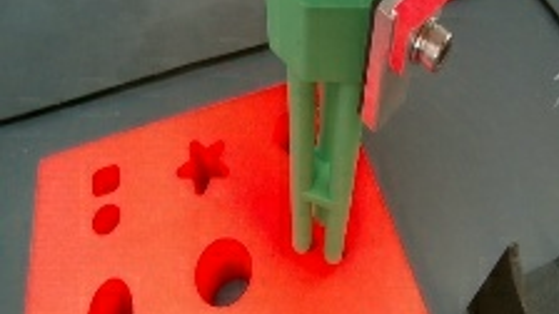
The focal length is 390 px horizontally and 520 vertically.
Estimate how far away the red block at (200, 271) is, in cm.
24.6
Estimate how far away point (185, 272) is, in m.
0.245
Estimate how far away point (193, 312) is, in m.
0.233
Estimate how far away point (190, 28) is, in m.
0.388
